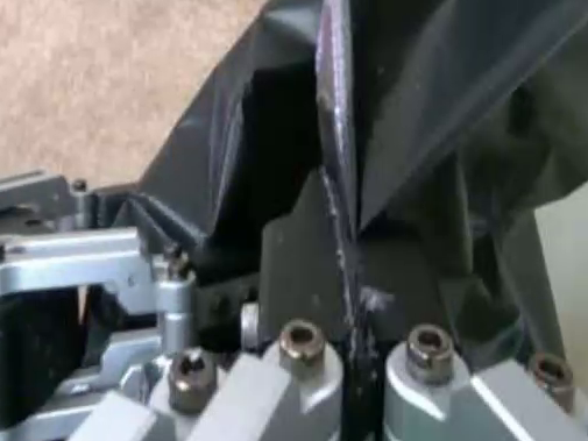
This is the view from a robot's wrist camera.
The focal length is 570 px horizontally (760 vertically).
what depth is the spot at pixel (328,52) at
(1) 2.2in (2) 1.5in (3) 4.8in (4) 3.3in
(3)
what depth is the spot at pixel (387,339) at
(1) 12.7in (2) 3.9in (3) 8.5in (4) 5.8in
(2)
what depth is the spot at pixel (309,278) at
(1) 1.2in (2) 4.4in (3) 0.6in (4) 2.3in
(2)
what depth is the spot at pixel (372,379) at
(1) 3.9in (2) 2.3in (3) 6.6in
(1)
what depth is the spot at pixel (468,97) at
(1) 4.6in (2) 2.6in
(1)
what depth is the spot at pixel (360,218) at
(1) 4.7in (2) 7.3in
(1)
